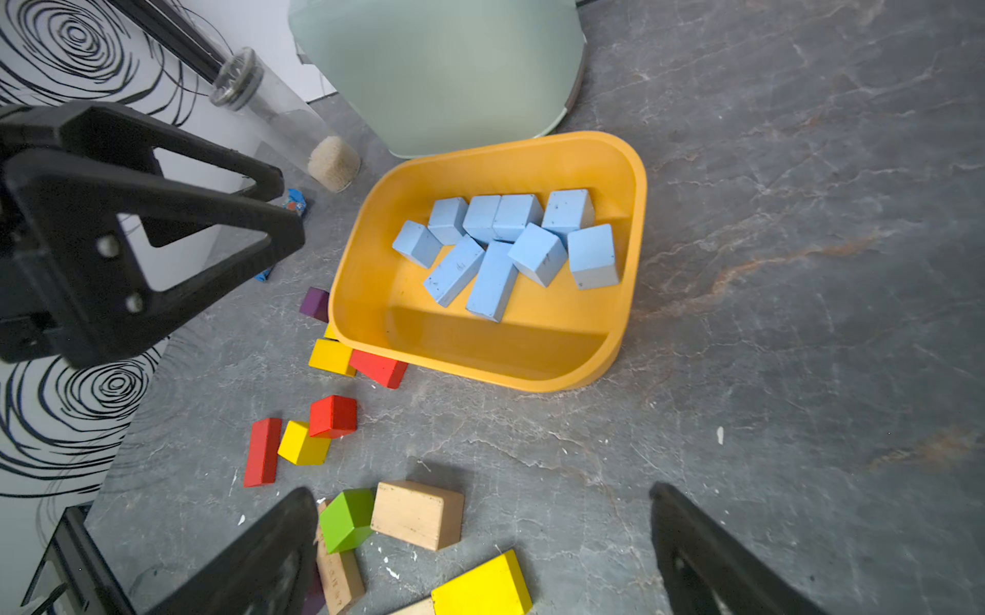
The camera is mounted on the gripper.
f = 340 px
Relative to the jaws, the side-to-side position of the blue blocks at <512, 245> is 23 millimeters to the right.
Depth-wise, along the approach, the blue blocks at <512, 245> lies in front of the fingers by 216 millimeters.
